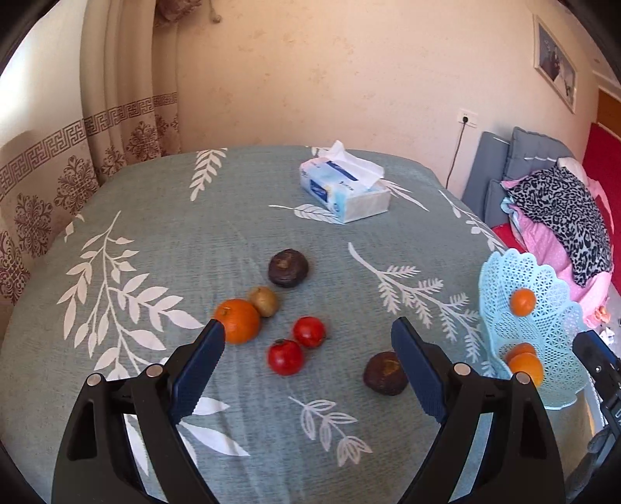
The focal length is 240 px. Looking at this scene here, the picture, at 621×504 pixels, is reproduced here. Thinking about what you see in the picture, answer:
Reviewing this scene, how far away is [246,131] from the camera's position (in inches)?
37.24

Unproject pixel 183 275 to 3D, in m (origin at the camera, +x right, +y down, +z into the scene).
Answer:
(-0.137, 0.021, 0.237)

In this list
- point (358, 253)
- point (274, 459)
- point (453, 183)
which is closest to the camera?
point (274, 459)

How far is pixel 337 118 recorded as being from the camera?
97.5 centimetres

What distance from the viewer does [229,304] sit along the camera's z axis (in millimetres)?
186

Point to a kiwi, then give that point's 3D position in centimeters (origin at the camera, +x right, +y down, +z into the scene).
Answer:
(264, 301), at (-3.8, 3.9, 20.5)

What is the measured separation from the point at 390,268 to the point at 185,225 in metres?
0.27

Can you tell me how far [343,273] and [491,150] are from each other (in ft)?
5.09

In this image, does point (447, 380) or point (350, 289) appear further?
point (350, 289)

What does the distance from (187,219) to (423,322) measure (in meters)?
0.33

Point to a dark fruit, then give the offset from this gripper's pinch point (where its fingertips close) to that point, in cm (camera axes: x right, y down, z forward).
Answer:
[385,373], offset (6.0, 5.6, 3.2)

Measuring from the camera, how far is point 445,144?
112.8 cm

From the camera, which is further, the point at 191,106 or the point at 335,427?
the point at 191,106

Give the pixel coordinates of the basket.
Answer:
(543, 314)

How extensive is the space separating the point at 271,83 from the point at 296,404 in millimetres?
1092

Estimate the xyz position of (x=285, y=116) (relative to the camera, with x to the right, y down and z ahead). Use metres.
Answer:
(-0.101, -0.623, 0.936)

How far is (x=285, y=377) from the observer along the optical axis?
176 mm

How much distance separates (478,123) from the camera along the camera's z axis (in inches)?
40.92

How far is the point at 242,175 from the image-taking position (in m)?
0.40

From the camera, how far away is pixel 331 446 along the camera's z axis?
13.5 cm
